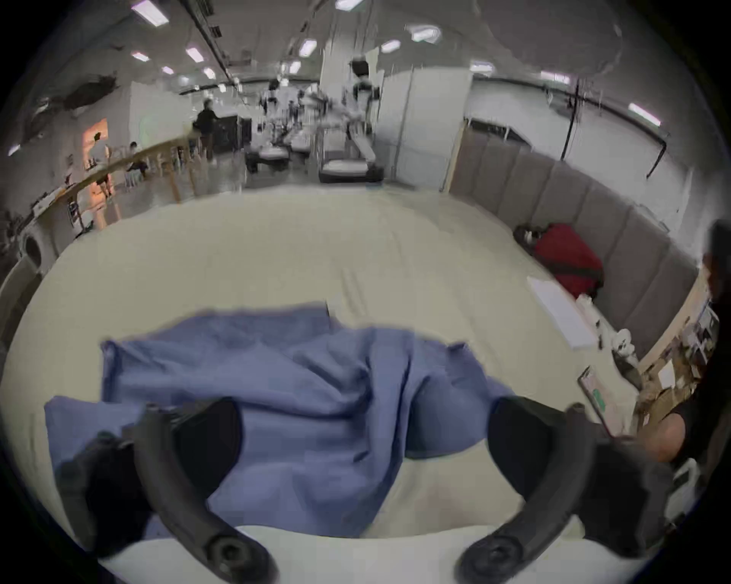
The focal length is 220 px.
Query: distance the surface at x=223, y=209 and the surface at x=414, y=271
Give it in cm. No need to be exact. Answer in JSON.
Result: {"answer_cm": 64}
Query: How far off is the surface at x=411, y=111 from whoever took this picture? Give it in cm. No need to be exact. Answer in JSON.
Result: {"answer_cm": 234}
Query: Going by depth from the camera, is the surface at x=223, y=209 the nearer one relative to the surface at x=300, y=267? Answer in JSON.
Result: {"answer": false}
